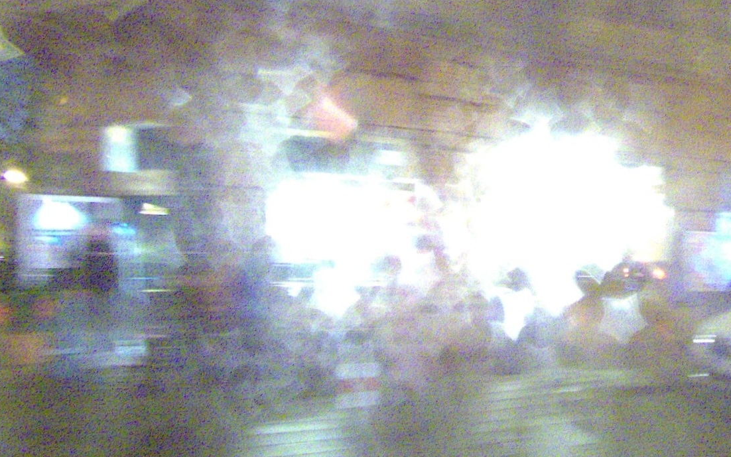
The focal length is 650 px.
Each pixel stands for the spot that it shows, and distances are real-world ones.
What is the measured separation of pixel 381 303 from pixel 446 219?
4.98 feet

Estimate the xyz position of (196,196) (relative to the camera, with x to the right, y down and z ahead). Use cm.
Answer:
(-211, -38, 879)

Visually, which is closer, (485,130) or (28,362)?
(28,362)

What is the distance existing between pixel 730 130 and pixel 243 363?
9727mm

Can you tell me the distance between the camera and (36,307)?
8.96 metres

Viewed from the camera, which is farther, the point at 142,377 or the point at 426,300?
the point at 426,300

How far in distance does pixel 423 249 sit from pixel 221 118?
10.3 ft

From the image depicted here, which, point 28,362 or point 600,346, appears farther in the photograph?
point 600,346

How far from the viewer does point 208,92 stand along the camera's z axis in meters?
8.67

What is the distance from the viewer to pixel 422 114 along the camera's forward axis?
945 cm

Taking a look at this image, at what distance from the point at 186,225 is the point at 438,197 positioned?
3.40m

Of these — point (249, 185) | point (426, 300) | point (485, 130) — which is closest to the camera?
point (249, 185)

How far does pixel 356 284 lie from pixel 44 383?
377 cm

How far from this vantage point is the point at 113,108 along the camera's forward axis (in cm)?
982

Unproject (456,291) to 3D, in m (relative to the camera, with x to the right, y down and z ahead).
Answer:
(1.35, 0.89, 9.50)

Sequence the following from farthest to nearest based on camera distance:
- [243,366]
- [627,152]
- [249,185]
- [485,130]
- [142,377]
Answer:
[627,152] → [485,130] → [249,185] → [142,377] → [243,366]

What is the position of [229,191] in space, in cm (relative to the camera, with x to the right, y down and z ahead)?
(-167, -44, 864)

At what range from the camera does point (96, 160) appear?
9.82 metres

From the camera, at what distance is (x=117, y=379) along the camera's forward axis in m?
8.18

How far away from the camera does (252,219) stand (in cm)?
871

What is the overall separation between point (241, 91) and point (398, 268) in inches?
122

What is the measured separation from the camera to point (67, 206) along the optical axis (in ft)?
31.1

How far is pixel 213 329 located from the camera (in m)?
8.34
